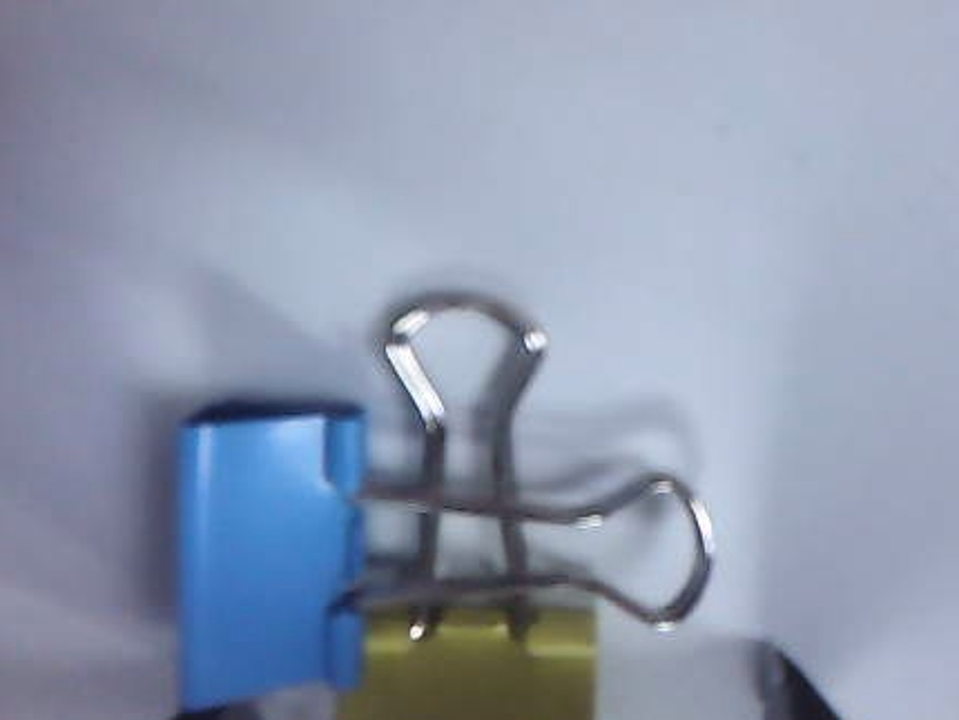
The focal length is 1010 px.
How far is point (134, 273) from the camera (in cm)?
9.5
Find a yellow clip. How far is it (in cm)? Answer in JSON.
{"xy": [462, 707], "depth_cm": 9.7}
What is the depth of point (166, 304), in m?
0.095
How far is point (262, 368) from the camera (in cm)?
9.7
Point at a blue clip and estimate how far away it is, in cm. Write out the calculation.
Pixel: (275, 553)
Edge pixels: (270, 404), (270, 692)
Apparent size = 692 - 404 = 288 px
Physical size ≈ 2.6 cm
Depth = focal length × physical size / apparent size = 1010 × 2.6 / 288 = 9.1 cm
